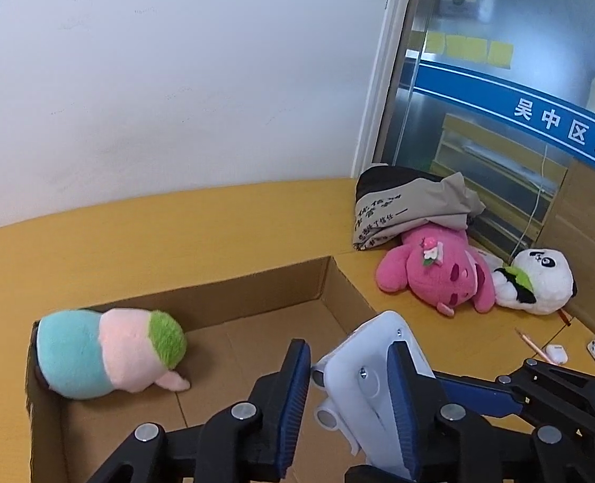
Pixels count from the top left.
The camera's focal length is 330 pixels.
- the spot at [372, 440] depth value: 4.1 inches
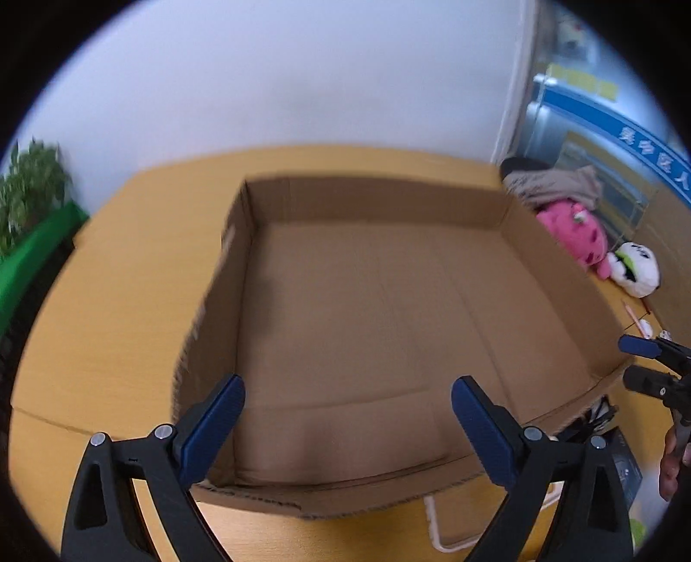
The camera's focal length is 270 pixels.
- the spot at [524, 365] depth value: 9.2 inches
